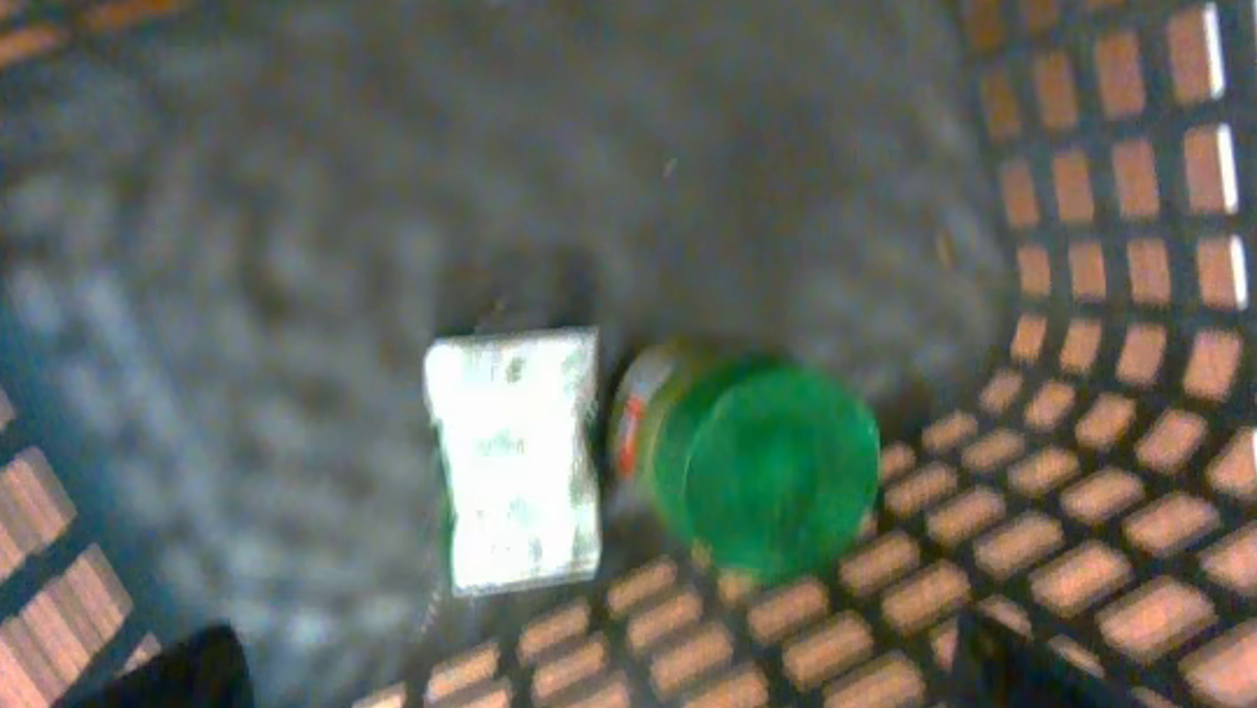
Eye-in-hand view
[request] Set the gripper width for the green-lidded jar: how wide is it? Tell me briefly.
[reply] About 6.1 centimeters, judging by the image.
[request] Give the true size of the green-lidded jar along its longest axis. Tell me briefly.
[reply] I'd guess 9.3 centimeters.
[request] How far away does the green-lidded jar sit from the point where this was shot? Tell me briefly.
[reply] It's roughly 22.1 centimeters from the lens.
